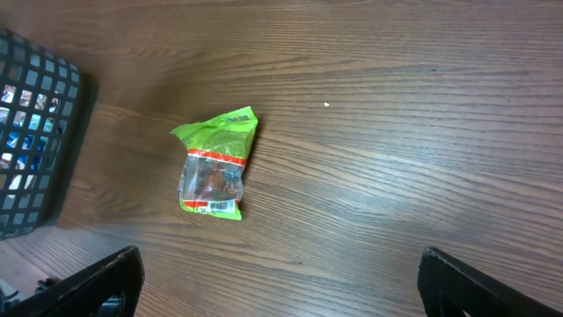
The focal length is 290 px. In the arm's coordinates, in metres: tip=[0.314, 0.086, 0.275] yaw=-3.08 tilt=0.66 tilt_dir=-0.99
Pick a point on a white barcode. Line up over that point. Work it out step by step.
White barcode: pixel (223, 207)
Going straight down, the gripper lands at: (362, 213)
Error right in the picture ~ -0.190 m
Error up in the picture ~ 0.005 m
Picture right, in the arm's axes = (cos(yaw), sin(yaw)) = (cos(-3.08), sin(-3.08)) = (-0.998, -0.062)
Picture up, in the arm's axes = (-sin(yaw), cos(yaw)) = (0.062, -0.998)
Move = error right * picture right + error up * picture up = -0.190 * (-0.998, -0.062) + 0.005 * (0.062, -0.998) = (0.190, 0.007) m
Target = tip + move = (0.314, 0.086) + (0.190, 0.007) = (0.504, 0.093) m
Distance to move = sqrt(0.190**2 + 0.007**2) = 0.190 m
Lined up before the move (within 0.02 m)? 0.190 >= 0.02, so no
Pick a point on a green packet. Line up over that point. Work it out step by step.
Green packet: pixel (215, 139)
Going straight down, the gripper lands at: (362, 213)
Error right in the picture ~ -0.199 m
Error up in the picture ~ 0.102 m
Picture right, in the arm's axes = (cos(yaw), sin(yaw)) = (cos(-3.08), sin(-3.08)) = (-0.998, -0.062)
Picture up, in the arm's axes = (-sin(yaw), cos(yaw)) = (0.062, -0.998)
Move = error right * picture right + error up * picture up = -0.199 * (-0.998, -0.062) + 0.102 * (0.062, -0.998) = (0.205, -0.089) m
Target = tip + move = (0.314, 0.086) + (0.205, -0.089) = (0.519, -0.003) m
Distance to move = sqrt(0.205**2 + (-0.089)**2) = 0.223 m
Lined up before the move (within 0.02 m)? 0.223 >= 0.02, so no
